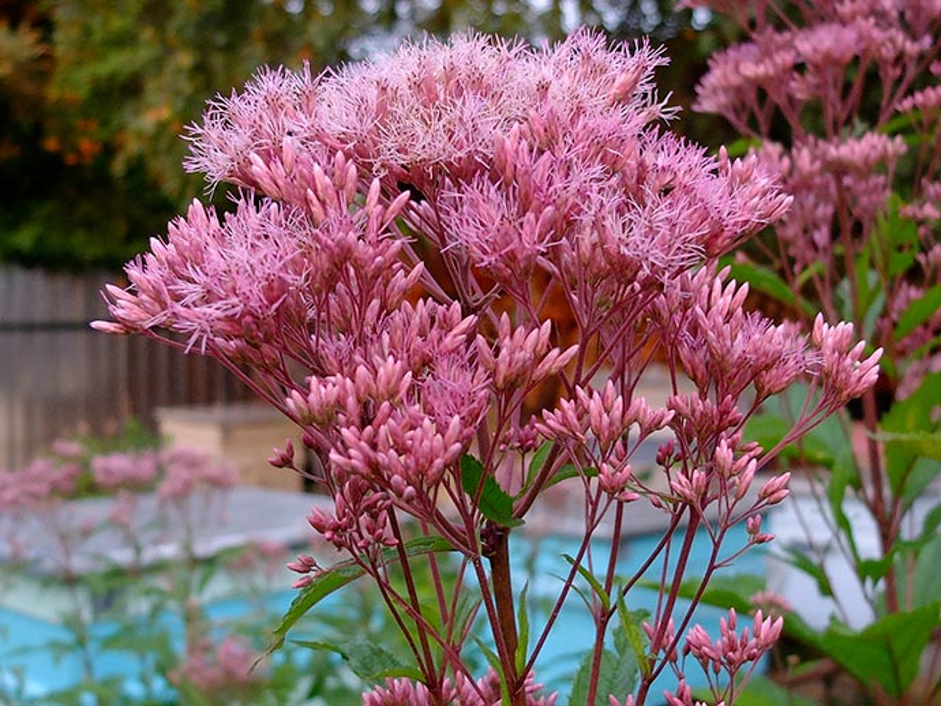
**Guess the length of the pink flower cluster @ 218,667. Report lengths in m.**
0.07

**How far back from the lens is the pink flower cluster @ 218,667 in m?**
1.36

